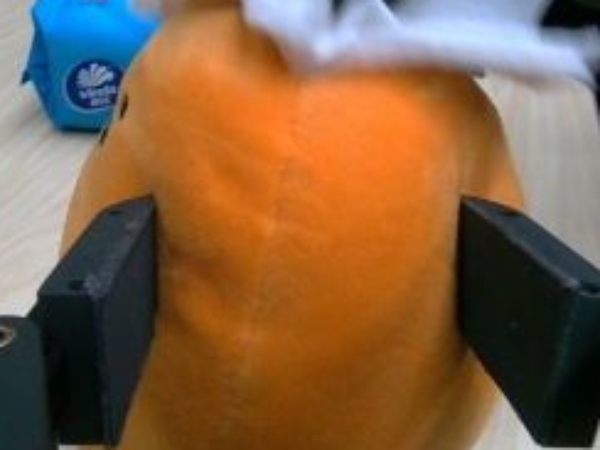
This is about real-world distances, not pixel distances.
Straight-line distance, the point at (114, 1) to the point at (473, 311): 10 inches.
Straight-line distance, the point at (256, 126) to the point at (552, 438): 2 inches.
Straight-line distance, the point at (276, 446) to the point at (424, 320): 1 inch.
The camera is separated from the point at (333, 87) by 3 inches.
